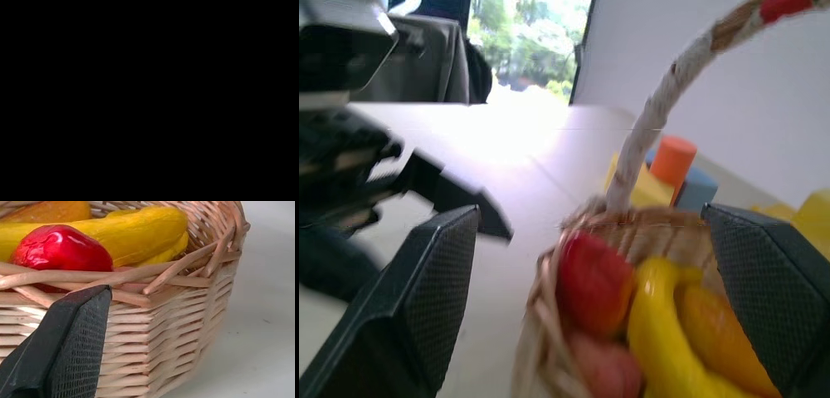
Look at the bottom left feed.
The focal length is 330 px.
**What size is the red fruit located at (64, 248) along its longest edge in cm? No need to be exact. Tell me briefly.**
About 4 cm.

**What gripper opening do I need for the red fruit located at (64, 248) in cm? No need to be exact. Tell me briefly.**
Looks like 2 cm.

